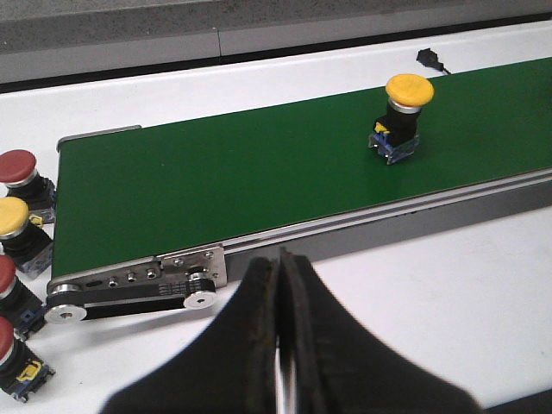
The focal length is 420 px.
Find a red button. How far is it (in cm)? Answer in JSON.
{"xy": [18, 163], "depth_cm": 38.1}
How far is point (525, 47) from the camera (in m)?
0.633
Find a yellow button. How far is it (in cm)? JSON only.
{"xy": [409, 90], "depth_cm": 34.2}
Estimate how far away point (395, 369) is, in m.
0.066
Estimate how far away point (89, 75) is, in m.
0.570
